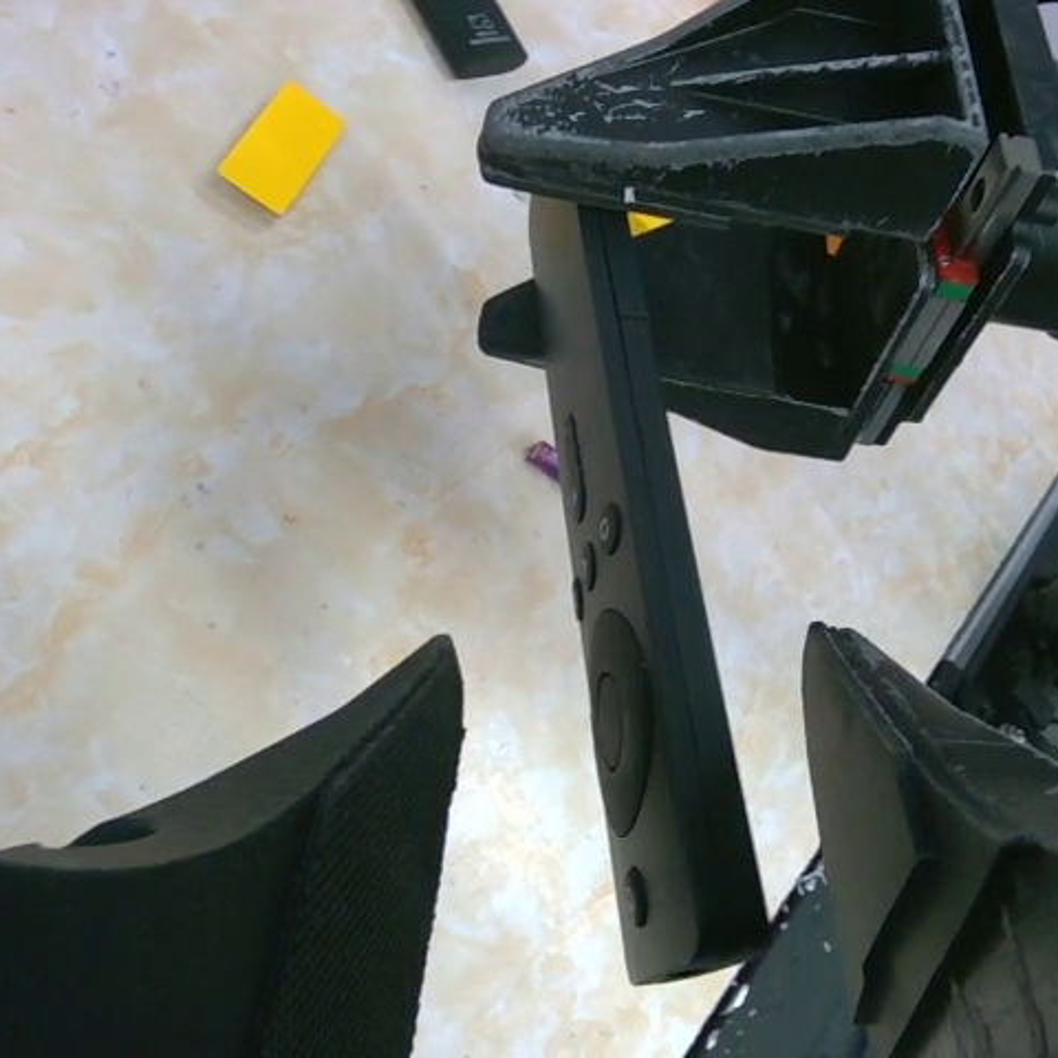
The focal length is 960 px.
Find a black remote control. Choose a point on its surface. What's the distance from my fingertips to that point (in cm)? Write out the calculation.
Where the fingertips would meet: pixel (646, 653), depth ~ 14.9 cm
Black remote control: pixel (691, 913), depth ~ 12.1 cm
Ahead = object depth - fingertip depth = 12.1 - 14.9 = -2.8 cm
Right of the fingertips ~ 0.6 cm
Down from the fingertips ~ 3.0 cm
Distance = sqrt(ahead**2 + right**2 + down**2) = sqrt((-2.8)**2 + 0.6**2 + 3.0**2) = 4.1 cm
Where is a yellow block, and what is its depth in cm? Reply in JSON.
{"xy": [296, 131], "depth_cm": 34.8}
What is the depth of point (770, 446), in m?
0.215
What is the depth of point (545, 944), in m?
0.331
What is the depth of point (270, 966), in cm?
6.7
